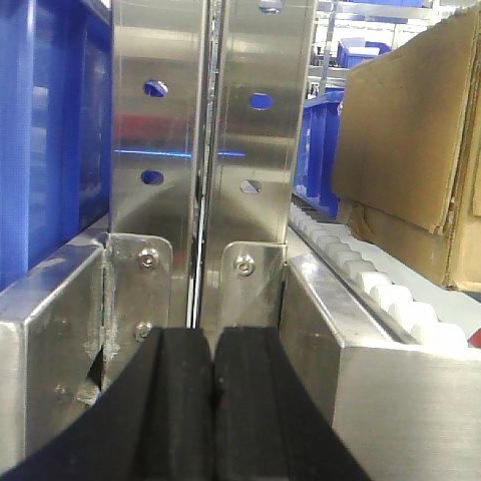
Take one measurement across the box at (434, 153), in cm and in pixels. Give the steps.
True size ≈ 18.7 cm
Edges: (434, 26), (434, 281)
Apparent size = 281 - 26 = 255 px
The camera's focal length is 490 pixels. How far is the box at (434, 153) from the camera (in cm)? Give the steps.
Distance from the camera = focal length · true size / apparent size = 490 · 18.7 / 255 = 35.9 cm
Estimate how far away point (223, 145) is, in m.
0.277
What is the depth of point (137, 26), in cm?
25.1
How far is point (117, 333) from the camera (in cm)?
30.5
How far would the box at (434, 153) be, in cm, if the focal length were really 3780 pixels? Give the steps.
Distance from the camera = focal length · true size / apparent size = 3780 · 18.7 / 255 = 277.2 cm
